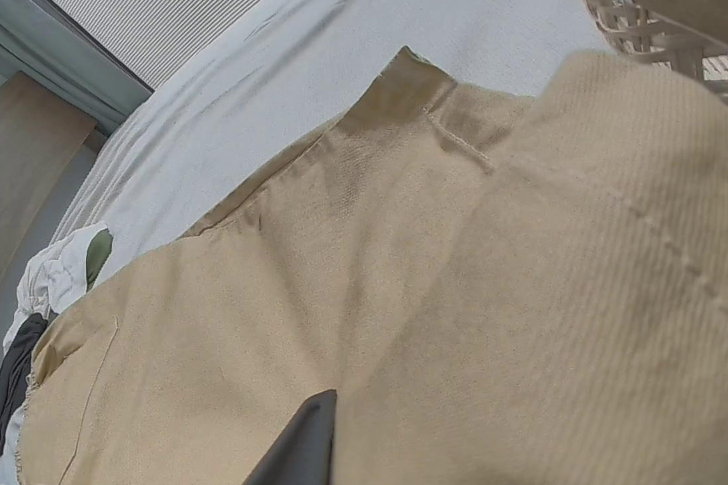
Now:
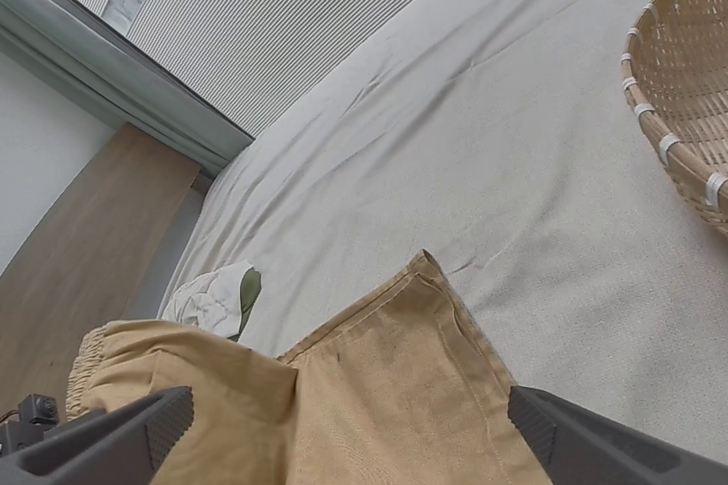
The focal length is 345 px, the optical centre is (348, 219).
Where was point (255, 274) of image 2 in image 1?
[106, 236]
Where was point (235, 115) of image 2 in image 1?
[135, 66]
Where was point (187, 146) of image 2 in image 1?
[82, 100]
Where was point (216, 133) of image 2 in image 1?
[116, 87]
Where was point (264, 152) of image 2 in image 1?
[155, 104]
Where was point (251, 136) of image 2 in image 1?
[152, 90]
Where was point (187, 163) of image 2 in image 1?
[81, 118]
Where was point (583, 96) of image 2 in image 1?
[493, 1]
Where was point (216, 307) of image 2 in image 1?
[63, 275]
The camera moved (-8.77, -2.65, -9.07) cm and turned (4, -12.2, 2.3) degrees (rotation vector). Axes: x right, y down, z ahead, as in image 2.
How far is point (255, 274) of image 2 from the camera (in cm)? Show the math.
Match in image 1: (106, 236)
Lens distortion: too large to triangulate
Depth by eye ≈ 60.3 cm
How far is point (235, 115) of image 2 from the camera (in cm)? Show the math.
Match in image 1: (135, 66)
Lens distortion: too large to triangulate
Depth by eye ≈ 139.8 cm
